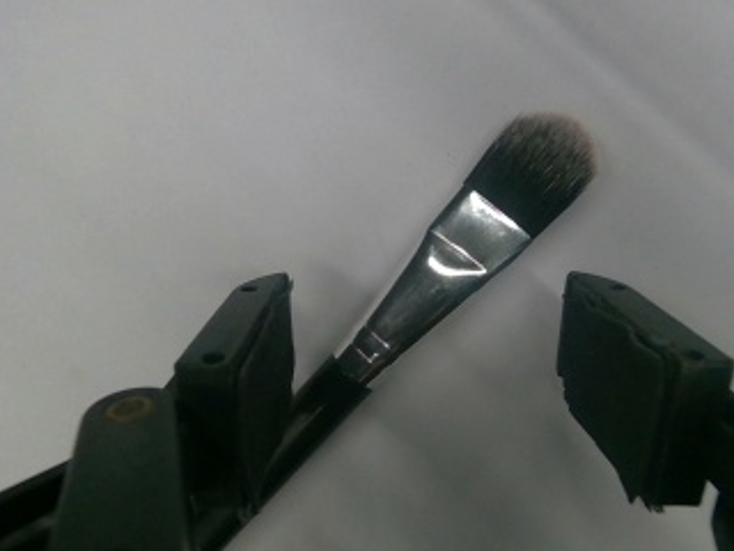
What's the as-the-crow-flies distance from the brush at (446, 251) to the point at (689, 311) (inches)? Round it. approximately 2 in
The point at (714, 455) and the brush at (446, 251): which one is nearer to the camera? the point at (714, 455)
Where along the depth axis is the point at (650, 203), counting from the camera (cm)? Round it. approximately 11 cm
